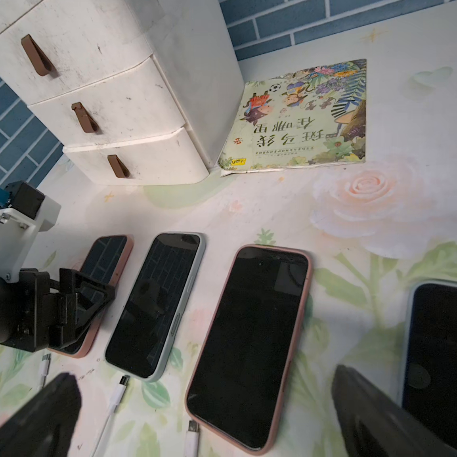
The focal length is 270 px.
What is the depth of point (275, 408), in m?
0.192
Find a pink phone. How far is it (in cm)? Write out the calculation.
Pixel: (236, 390)
Edges: (206, 336), (292, 356)
Size in pixels = √((292 − 206)² + (356 − 336)²) = 88 px
Real size ≈ 7.3 cm
Depth = focal length × real size ÷ size in pixels = 270 × 7.3 ÷ 88 = 22.4 cm
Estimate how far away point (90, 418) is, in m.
0.257
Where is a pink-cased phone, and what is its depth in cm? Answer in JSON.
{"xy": [307, 282], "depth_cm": 23.0}
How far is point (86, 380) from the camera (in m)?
0.282
